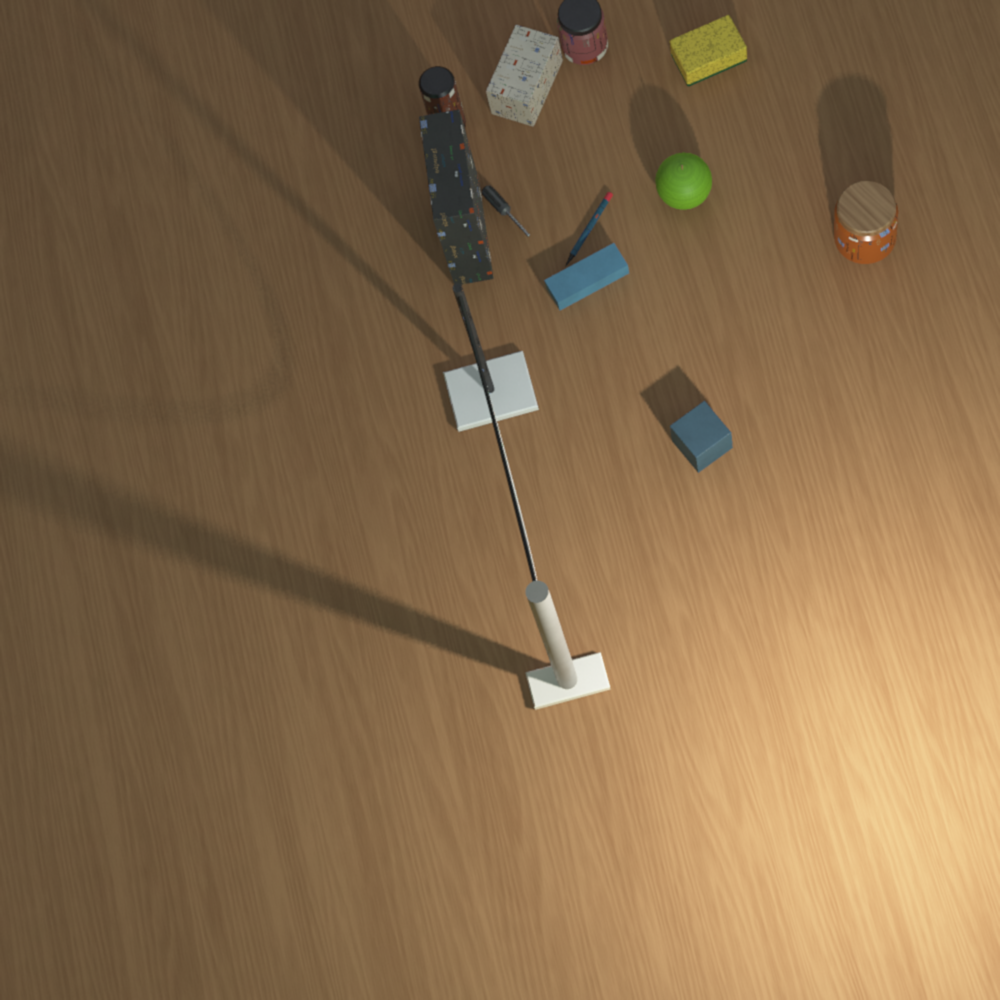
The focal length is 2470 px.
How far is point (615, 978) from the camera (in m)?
3.23
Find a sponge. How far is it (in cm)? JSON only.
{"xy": [708, 50], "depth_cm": 363.3}
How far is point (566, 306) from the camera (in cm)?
356.2
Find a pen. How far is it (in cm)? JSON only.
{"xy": [589, 226], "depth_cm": 359.3}
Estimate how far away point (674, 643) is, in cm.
337.3
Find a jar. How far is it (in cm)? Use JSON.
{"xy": [582, 31], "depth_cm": 360.6}
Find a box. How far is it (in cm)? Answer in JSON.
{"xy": [456, 197], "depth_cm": 340.4}
